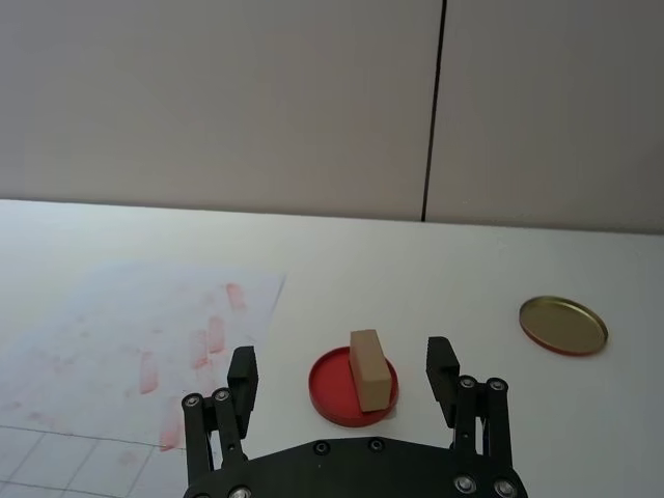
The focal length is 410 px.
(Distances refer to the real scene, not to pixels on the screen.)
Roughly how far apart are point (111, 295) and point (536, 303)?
0.397 meters

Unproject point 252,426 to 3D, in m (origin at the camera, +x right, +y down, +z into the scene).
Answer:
(-0.053, 0.120, 0.276)

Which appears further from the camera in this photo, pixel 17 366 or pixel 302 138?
pixel 302 138

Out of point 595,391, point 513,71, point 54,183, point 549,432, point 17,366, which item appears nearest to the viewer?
point 549,432

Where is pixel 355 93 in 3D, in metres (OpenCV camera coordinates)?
(0.026, -0.160, 0.420)

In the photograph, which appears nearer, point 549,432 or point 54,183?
point 549,432

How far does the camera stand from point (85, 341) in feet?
1.131

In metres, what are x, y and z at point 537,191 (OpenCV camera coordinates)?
(0.229, -0.064, 0.447)

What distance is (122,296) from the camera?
1.285 ft

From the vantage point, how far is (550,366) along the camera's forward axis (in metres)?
0.311

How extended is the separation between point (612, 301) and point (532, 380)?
13.6 centimetres

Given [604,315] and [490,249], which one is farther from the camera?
[490,249]

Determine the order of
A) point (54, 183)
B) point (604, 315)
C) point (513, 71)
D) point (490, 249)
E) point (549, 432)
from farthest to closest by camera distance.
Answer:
point (54, 183) > point (490, 249) > point (513, 71) > point (604, 315) > point (549, 432)

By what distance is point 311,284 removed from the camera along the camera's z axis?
1.308ft

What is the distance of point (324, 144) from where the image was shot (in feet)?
1.498

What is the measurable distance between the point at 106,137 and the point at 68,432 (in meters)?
0.355

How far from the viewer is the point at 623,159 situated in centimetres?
41.3

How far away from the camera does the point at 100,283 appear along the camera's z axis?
40.9cm

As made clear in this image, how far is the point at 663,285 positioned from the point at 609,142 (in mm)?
148

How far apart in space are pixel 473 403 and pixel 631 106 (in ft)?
1.268

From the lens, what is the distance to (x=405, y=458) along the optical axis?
0.371 ft

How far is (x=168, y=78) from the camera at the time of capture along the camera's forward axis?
1.449 ft

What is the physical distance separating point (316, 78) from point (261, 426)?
1.082ft
